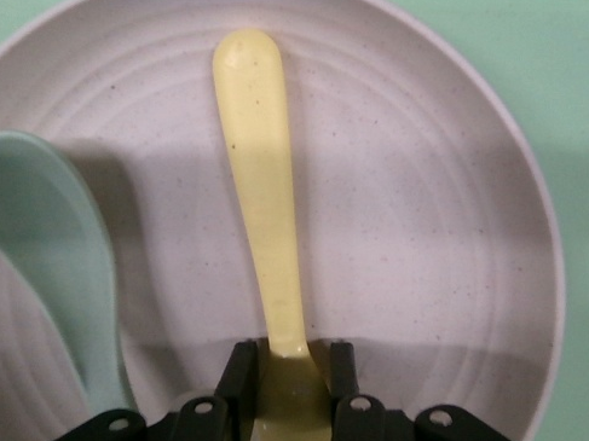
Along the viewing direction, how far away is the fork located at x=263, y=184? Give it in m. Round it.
Around 0.14 m.

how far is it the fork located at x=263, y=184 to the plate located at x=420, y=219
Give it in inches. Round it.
Just about 2 in.

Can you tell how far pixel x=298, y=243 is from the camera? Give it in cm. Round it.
Its depth is about 16 cm.

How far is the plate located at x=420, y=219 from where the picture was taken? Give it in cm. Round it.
16 cm or so.

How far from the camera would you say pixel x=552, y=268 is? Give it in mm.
Close to 134 mm.

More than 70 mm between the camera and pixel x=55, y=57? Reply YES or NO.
YES

